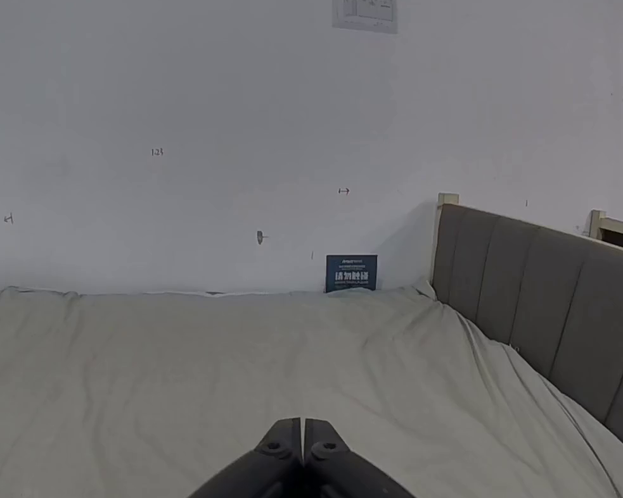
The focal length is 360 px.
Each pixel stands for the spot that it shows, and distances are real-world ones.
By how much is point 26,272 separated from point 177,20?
106.7 centimetres

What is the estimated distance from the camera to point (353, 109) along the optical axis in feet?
3.681

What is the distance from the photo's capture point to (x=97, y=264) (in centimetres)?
112.7

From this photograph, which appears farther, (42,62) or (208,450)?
(42,62)

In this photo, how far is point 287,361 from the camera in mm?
714

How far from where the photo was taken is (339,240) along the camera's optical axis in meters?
1.206

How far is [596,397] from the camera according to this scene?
0.420 m

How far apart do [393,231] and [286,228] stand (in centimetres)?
36.5

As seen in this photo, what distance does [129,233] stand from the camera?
44.15 inches

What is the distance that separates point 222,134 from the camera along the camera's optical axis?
3.587 ft

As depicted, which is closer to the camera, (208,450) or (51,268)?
(208,450)

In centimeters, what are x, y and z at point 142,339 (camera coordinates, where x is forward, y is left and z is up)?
(77.7, 40.3, -21.2)

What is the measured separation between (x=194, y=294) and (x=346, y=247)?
1.742 feet

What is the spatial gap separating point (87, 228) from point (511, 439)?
4.325 feet

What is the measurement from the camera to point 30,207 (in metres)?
1.055

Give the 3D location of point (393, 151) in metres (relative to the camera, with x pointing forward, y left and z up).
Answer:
(1.163, -0.274, 0.329)

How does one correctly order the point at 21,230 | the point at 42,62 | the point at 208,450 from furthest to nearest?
the point at 21,230 → the point at 42,62 → the point at 208,450

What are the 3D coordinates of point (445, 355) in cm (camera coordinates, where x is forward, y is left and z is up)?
(71.0, -28.7, -22.6)

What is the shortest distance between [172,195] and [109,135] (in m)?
0.310

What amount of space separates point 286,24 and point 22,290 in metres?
1.282

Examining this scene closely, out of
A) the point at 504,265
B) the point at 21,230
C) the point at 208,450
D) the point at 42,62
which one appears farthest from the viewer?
the point at 21,230

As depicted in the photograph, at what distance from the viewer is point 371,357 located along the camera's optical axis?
731mm

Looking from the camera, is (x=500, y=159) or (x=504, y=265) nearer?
(x=504, y=265)
